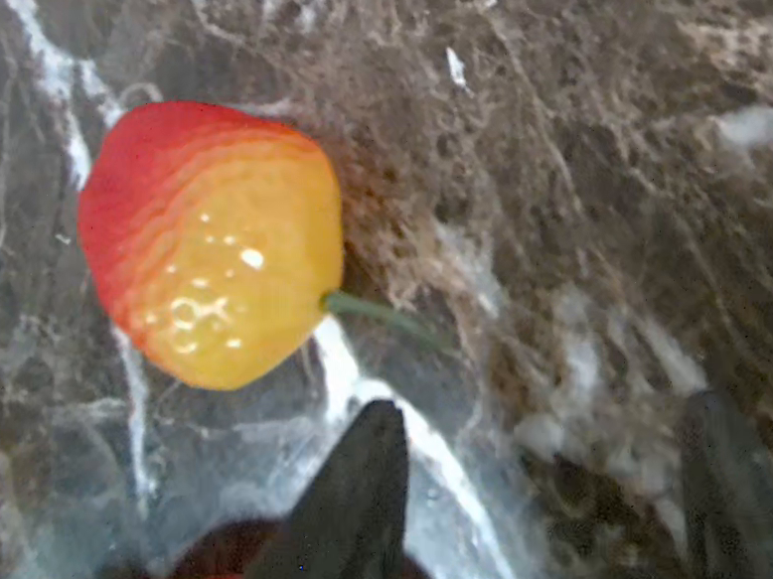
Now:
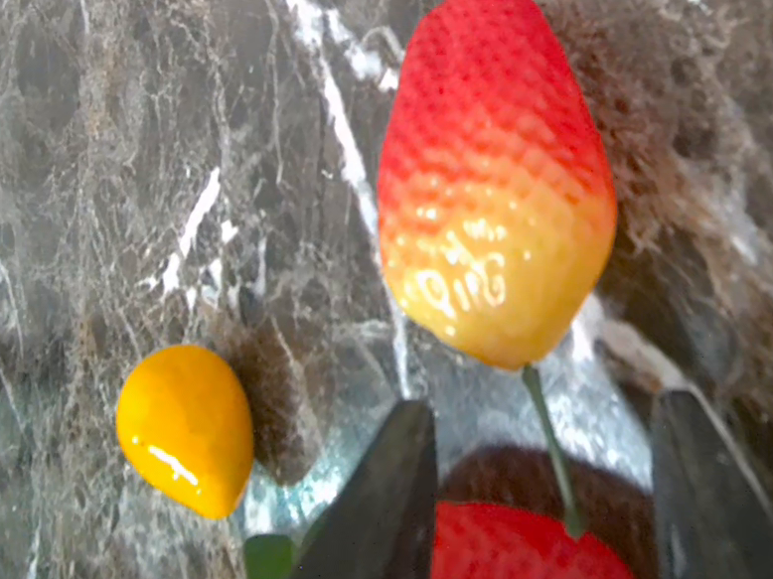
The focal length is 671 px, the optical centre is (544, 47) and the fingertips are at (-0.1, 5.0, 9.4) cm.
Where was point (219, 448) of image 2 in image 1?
out of view
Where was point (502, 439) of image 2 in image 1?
[246, 511]
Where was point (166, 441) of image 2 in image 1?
out of view
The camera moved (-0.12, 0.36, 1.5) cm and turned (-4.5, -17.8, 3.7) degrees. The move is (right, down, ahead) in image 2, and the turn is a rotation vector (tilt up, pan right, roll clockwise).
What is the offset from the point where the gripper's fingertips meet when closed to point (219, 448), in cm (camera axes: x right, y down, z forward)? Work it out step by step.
Match in image 1: out of view, so can't triangulate
Depth by eye ≈ 14.6 cm
Right of the camera ≈ -7.1 cm
Down from the camera ≈ 8.2 cm
Offset = (right, down, depth) - fingertips = (-7.1, 8.2, 14.6) - (-0.1, 5.0, 9.4) = (-7.0, 3.2, 5.2) cm
Is that point where the fingertips would close? no
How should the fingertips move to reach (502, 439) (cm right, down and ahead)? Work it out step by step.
Match in image 1: (246, 511)
Lens distortion: small, but non-square pixels can throw off triangulation
Depth by eye ≈ 12.2 cm
Right of the camera ≈ -0.8 cm
Down from the camera ≈ 6.7 cm
Offset = (right, down, depth) - fingertips = (-0.8, 6.7, 12.2) - (-0.1, 5.0, 9.4) = (-0.7, 1.7, 2.8) cm
Is that point where the fingertips would close? no
